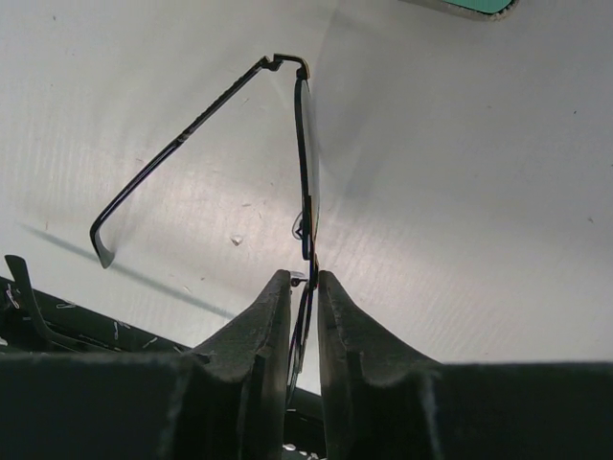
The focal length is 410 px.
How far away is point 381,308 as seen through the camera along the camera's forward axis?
198mm

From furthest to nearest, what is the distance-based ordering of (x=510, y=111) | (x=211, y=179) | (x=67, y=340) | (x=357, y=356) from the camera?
(x=67, y=340), (x=211, y=179), (x=510, y=111), (x=357, y=356)

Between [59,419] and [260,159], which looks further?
[260,159]

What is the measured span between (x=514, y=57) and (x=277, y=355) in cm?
14.1

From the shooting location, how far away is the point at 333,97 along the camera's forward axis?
165 mm

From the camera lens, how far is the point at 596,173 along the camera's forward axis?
0.538 ft

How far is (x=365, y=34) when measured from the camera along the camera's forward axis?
0.15m

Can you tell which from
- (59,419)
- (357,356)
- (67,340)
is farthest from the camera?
(67,340)

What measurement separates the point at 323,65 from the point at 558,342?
16.7 cm

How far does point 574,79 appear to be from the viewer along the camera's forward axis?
152mm

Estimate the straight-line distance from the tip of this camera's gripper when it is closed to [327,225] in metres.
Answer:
0.04

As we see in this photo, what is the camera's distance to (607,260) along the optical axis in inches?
6.96

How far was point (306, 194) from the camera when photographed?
0.585 ft

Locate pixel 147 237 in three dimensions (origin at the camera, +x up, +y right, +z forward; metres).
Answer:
(-0.003, -0.076, 0.198)

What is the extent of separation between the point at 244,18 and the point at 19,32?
0.313 ft

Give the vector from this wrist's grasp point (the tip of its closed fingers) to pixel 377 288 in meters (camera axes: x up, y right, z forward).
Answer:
(-0.011, 0.035, 0.045)

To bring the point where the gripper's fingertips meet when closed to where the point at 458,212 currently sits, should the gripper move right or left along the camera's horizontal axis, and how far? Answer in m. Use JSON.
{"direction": "right", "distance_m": 0.066}

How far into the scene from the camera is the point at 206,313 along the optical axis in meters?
0.21

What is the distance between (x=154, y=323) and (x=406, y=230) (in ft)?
0.45

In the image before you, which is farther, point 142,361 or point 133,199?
point 133,199

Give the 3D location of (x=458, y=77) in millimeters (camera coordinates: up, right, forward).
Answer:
(58, 58, 157)

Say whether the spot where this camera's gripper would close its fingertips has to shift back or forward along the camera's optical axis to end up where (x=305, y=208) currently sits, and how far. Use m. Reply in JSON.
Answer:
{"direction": "forward", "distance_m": 0.031}

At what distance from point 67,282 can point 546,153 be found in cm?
23.4

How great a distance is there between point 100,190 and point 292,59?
0.352ft

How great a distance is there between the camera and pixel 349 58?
0.16 meters

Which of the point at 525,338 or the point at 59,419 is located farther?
the point at 525,338

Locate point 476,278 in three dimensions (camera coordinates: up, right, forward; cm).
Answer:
(-2.2, 7.8, 18.7)
